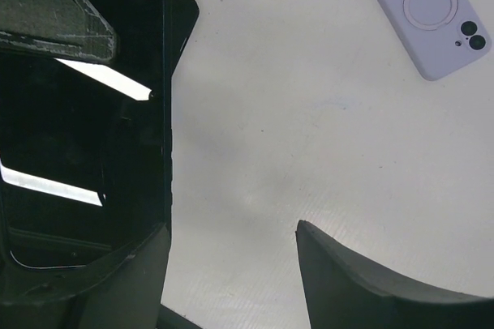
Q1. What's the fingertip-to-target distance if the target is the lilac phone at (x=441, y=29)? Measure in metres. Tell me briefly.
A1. approx 0.352 metres

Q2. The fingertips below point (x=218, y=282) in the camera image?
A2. no

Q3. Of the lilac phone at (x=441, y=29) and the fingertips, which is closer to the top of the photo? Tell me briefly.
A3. The lilac phone at (x=441, y=29) is closer to the top edge than the fingertips.

